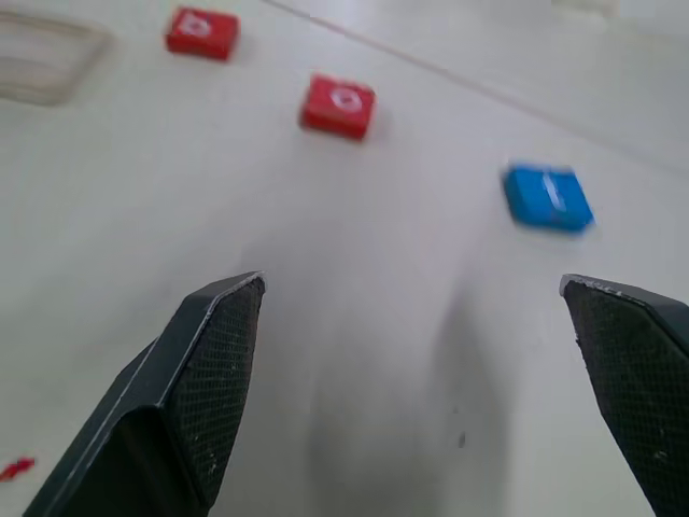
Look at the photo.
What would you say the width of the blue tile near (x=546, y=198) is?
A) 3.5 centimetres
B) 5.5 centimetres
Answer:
A) 3.5 centimetres
